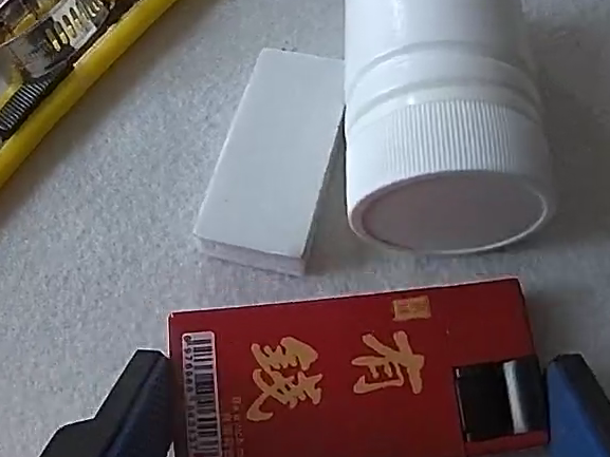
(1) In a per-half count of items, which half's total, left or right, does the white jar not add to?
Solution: Left.
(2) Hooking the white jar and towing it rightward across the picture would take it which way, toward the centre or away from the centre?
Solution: Away from the centre.
